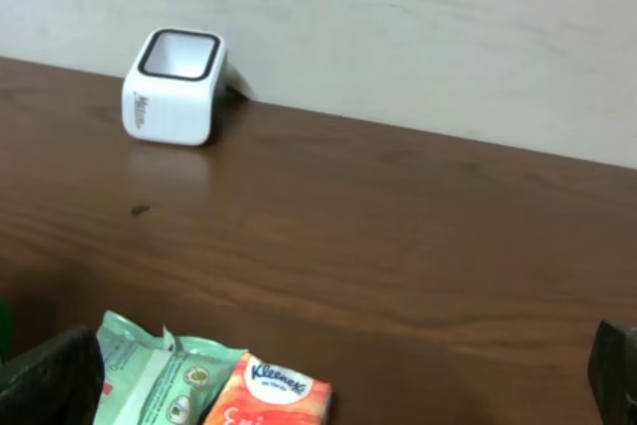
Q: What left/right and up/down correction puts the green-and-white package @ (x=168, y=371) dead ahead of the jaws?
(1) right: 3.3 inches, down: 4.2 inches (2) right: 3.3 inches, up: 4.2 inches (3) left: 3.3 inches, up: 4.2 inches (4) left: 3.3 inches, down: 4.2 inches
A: (4)
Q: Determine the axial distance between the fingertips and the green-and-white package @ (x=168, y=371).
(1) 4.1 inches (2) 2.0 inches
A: (1)
